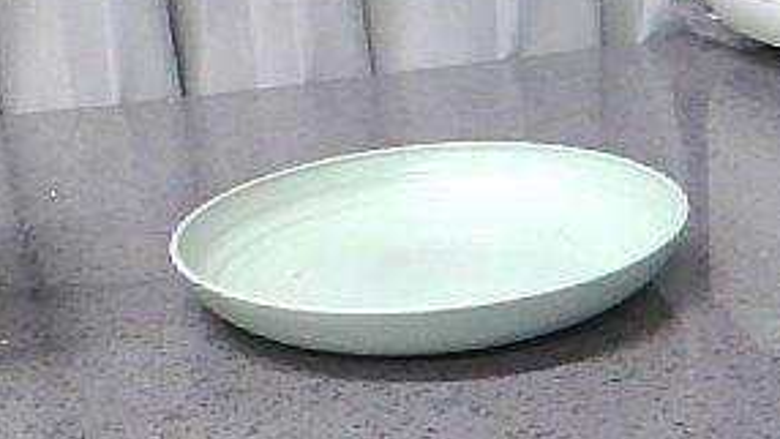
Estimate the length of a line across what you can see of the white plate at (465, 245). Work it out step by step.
Actual size: about 19.0 cm
Edges: (177, 272), (682, 226)
Apparent size = sqrt((682 - 177)^2 + (272 - 226)^2) = 507 px
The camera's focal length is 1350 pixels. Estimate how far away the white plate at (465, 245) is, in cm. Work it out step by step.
Depth = focal length * actual size / apparent size = 1350 * 19.0 / 507 = 50.6 cm
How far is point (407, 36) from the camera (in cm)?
92.1
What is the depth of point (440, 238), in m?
0.566
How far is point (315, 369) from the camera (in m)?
0.476
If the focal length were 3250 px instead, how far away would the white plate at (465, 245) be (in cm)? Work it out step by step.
Depth = focal length * actual size / apparent size = 3250 * 19.0 / 507 = 121.8 cm
